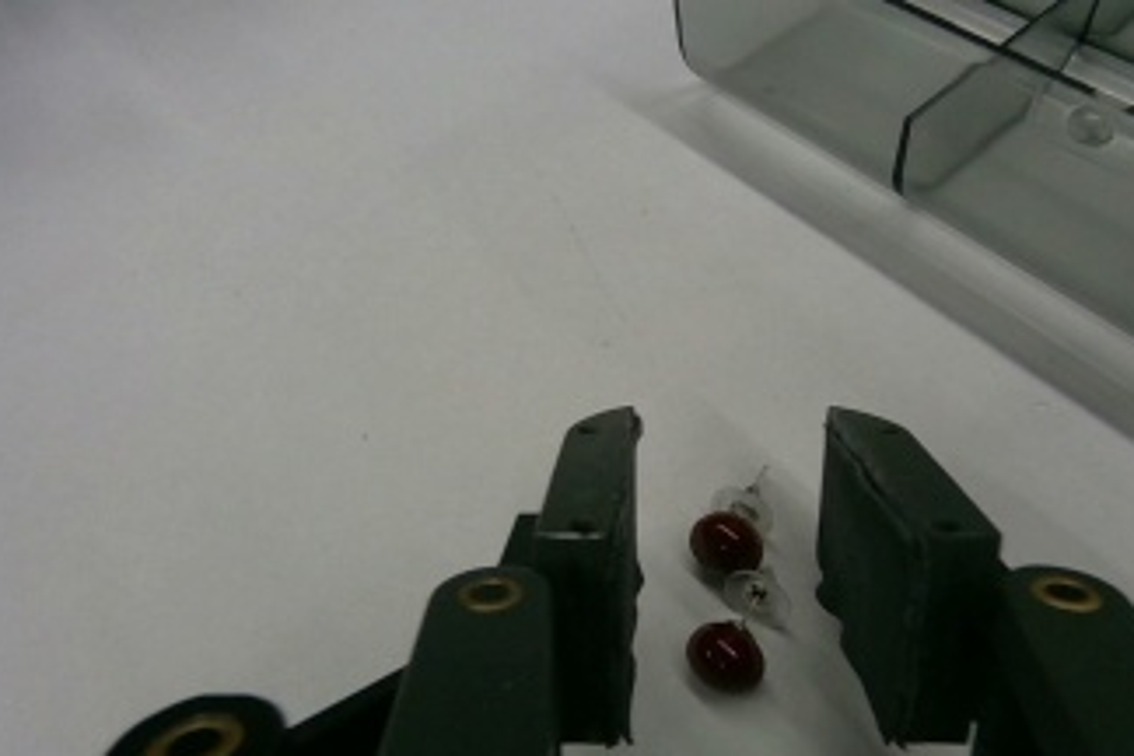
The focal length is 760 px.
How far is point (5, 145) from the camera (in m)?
0.198
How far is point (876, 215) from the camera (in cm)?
15.3
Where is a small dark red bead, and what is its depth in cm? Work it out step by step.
Location: (722, 533)
Edges: (691, 542), (761, 542)
Size in pixels = 761 − 691 = 70 px
Actual size ≈ 1.1 cm
Distance from the camera = focal length × actual size ÷ size in pixels = 760 × 1.1 ÷ 70 = 11.9 cm
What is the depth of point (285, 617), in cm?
12.2
